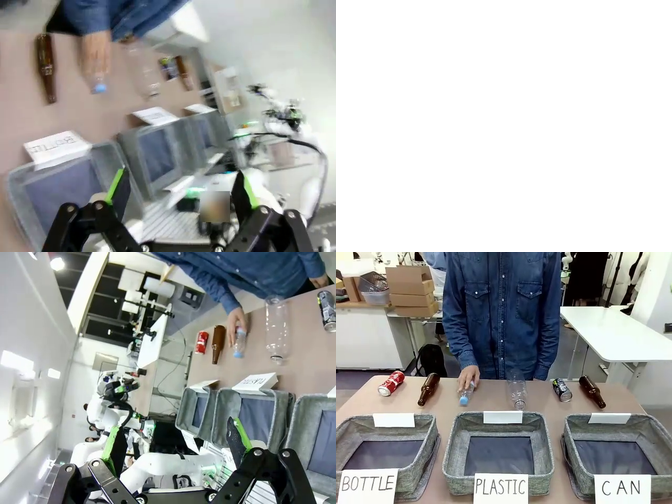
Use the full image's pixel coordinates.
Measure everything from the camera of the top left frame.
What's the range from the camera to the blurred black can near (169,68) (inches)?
33.2
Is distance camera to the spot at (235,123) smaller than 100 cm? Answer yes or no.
no
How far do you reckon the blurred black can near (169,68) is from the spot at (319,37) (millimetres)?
3221
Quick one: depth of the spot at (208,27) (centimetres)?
301.9
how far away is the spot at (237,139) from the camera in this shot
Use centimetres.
198.3
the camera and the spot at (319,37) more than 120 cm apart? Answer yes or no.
yes
